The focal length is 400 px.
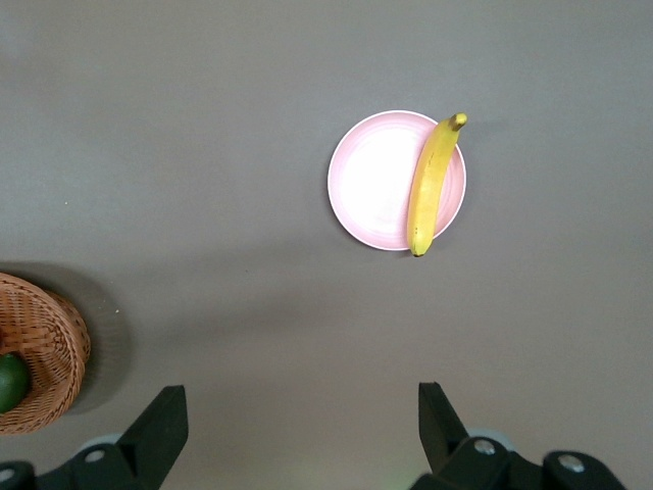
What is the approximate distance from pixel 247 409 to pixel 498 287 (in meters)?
0.444

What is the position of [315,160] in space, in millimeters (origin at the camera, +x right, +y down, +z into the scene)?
(-19, -125, 577)

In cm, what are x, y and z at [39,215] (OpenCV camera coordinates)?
(-43.6, -4.6, 58.8)

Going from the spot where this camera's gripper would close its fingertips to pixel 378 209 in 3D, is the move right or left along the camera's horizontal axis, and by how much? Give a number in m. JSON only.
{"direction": "right", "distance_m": 0.083}

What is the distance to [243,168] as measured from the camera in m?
0.578

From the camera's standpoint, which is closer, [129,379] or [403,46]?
[403,46]

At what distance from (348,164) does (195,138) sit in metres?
0.225

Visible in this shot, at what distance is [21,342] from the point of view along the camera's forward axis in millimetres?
596

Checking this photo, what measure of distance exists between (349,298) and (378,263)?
0.227ft

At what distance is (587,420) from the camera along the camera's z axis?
0.641m

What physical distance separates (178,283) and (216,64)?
1.069 ft

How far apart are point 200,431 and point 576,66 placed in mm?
798

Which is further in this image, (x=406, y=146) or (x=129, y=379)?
(x=129, y=379)

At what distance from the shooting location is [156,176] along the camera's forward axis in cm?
57.9

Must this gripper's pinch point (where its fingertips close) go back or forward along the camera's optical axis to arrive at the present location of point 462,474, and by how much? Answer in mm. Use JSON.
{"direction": "back", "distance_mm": 71}

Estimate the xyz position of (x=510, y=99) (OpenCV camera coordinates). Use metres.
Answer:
(0.261, -0.211, 0.562)

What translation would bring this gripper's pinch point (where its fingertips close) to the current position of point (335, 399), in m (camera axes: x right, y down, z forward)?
(0.021, 0.187, 0.472)

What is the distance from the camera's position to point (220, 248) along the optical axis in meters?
0.597

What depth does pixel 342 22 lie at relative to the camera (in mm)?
547

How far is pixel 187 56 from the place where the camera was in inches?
21.79

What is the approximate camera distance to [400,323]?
616 mm

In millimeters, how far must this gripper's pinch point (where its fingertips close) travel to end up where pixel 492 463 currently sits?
85

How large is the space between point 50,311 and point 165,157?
26.5 centimetres

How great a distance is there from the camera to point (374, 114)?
56.7cm
